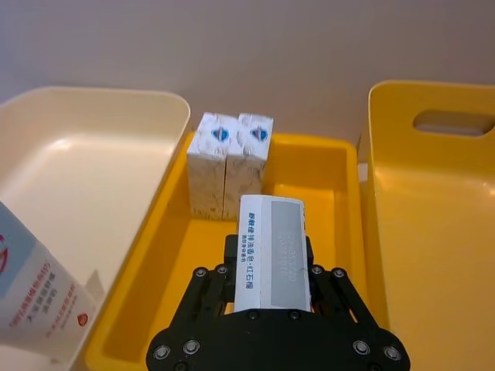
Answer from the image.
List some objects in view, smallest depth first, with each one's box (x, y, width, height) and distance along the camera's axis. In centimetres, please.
1. white milk carton: [0, 203, 96, 157]; 19.7 cm
2. yellow bin: [85, 134, 282, 237]; 25.1 cm
3. white milk carton: [223, 114, 51, 106]; 26.1 cm
4. white milk carton: [187, 113, 50, 106]; 26.5 cm
5. yellow bin: [366, 82, 129, 288]; 32.7 cm
6. cream plastic bin: [0, 87, 189, 284]; 40.2 cm

